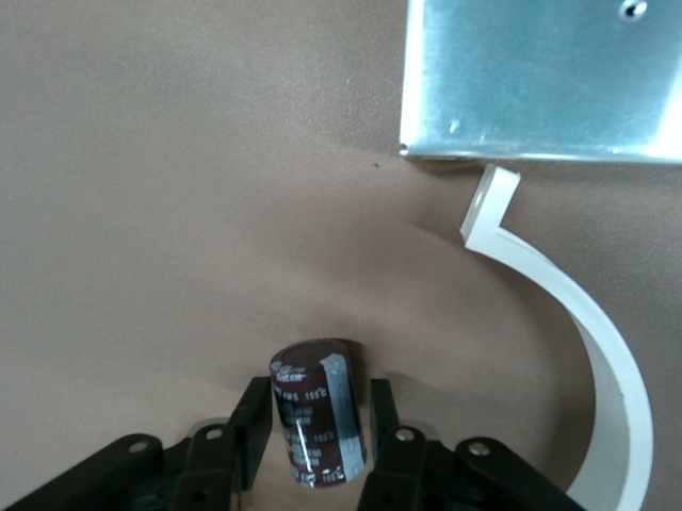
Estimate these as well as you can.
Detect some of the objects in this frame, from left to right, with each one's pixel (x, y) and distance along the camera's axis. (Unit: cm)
silver metal box: [601, 80]; 10.0 cm
white curved plastic part: [615, 472]; 13.9 cm

